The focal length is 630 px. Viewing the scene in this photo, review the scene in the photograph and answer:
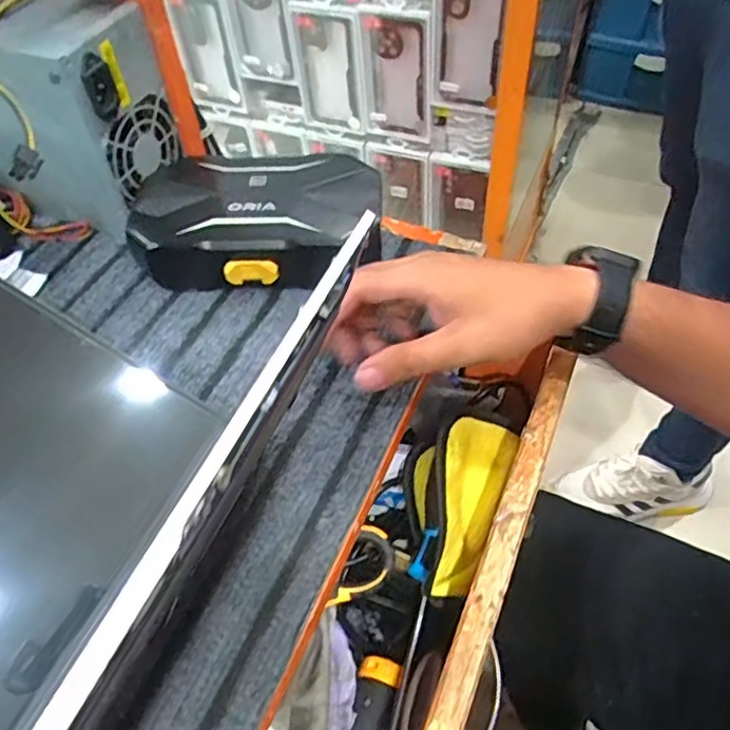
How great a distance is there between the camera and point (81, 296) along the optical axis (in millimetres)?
479

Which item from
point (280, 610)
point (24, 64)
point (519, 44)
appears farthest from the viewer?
point (519, 44)

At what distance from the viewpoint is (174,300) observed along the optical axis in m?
0.469

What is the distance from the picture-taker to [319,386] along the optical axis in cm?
41.5

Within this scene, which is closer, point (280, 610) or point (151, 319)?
point (280, 610)

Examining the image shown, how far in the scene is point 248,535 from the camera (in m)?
0.355

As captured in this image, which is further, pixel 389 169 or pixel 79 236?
pixel 389 169

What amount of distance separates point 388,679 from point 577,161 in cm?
168.4

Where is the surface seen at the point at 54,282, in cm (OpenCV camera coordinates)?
(-24.3, -6.5, 49.1)

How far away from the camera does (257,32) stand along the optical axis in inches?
37.49

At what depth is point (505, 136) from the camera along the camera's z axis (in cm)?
93.2

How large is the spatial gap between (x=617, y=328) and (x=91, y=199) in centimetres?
40.2

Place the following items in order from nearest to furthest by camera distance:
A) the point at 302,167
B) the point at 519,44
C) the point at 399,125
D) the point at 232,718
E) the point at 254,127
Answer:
the point at 232,718 → the point at 302,167 → the point at 519,44 → the point at 399,125 → the point at 254,127

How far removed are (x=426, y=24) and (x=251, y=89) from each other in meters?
0.336

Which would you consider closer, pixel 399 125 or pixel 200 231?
pixel 200 231

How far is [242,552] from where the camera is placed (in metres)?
0.348

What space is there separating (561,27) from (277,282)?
1734mm

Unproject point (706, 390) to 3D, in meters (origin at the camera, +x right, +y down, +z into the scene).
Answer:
(0.205, 0.016, 0.379)

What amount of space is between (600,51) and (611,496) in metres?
1.476

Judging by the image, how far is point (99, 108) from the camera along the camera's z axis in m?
0.432

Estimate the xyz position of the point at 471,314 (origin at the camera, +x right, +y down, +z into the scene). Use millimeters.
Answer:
(60, -28, 354)

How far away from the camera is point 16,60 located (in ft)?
1.328

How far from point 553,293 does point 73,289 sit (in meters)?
0.355
